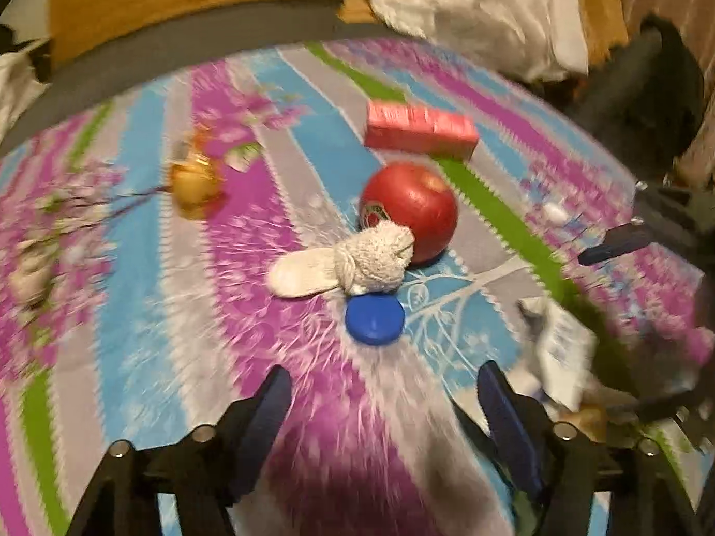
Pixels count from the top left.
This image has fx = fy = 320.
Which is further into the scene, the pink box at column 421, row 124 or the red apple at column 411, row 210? The farther one is the pink box.
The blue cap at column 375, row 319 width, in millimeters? Maybe 39 mm.
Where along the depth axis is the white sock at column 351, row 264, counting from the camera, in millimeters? 206 mm.
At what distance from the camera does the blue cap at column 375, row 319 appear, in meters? Depth: 0.20 m.
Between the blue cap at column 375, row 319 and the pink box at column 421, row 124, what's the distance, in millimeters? Approximately 244 mm.
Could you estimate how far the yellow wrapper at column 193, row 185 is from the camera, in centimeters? It's 23 cm away.
